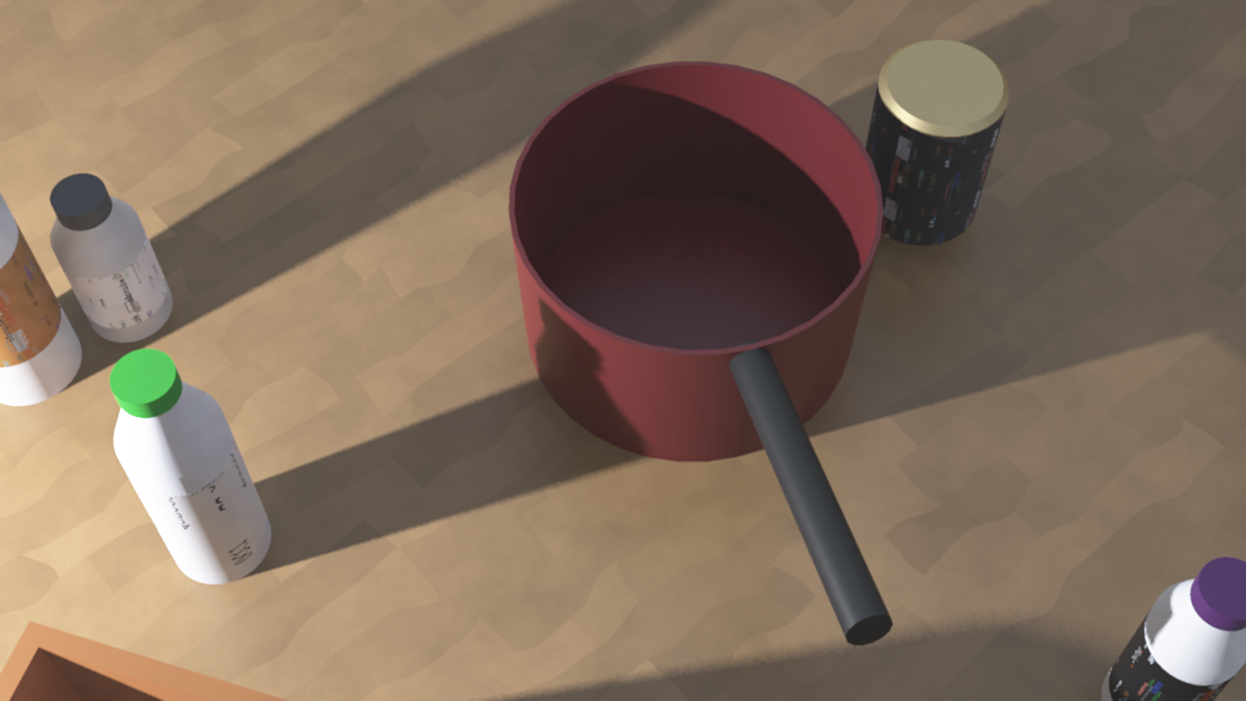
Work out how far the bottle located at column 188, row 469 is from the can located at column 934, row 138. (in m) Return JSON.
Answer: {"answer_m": 0.439}
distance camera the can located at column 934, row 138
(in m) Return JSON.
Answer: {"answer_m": 0.882}
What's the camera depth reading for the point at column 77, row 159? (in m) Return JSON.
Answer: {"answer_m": 1.011}
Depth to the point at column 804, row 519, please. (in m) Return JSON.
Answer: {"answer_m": 0.722}
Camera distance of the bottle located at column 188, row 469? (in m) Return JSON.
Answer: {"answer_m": 0.751}
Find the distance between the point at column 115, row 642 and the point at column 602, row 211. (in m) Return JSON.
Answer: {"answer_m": 0.380}
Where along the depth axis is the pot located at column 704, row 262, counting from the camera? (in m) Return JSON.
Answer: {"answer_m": 0.958}
